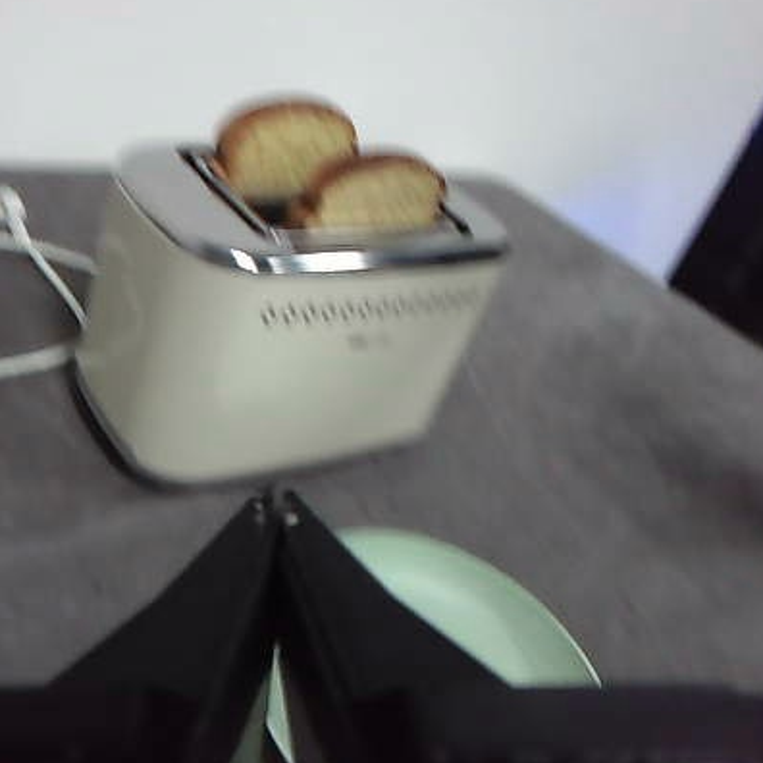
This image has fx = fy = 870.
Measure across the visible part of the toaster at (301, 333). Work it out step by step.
Real size ~ 24.9 cm
Edge pixels: (88, 298), (459, 360)
Size in pixels = sqrt((459 - 88)**2 + (360 - 298)**2) = 376 px
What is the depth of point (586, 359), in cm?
85.8
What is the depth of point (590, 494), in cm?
67.0
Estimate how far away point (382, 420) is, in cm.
58.9
